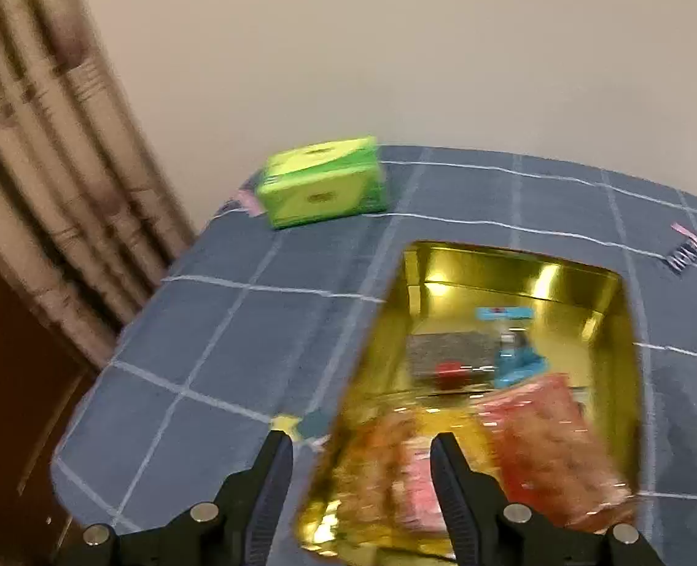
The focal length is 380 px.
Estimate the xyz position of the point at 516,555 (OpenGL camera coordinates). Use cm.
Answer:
(3.4, -5.3, -5.5)

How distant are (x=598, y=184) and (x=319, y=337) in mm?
392

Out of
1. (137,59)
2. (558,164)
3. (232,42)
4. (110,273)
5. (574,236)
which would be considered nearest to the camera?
(574,236)

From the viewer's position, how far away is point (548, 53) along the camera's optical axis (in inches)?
14.13

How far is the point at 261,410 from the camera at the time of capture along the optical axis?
264 mm

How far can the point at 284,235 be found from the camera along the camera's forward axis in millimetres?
421

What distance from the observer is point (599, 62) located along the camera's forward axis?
332mm

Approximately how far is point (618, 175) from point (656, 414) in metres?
0.353

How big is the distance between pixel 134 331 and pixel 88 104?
559 mm

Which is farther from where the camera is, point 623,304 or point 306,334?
point 306,334

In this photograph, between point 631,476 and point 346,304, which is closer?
point 631,476

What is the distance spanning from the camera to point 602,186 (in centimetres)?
38.8

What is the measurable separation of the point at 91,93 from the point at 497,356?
32.98 inches

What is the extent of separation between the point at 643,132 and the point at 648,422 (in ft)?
1.273

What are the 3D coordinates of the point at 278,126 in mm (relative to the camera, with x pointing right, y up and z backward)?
(-117, 267, -591)

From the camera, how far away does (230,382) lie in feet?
0.951

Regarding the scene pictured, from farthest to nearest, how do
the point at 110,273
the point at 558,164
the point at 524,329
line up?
the point at 110,273 > the point at 558,164 > the point at 524,329

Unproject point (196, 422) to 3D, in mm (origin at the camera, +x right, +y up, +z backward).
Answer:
(-122, -107, -268)

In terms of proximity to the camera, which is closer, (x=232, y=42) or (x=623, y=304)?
(x=623, y=304)

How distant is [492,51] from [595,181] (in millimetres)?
209

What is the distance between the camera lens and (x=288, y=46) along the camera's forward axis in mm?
482

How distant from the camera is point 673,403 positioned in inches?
7.56

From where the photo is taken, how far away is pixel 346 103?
521 mm
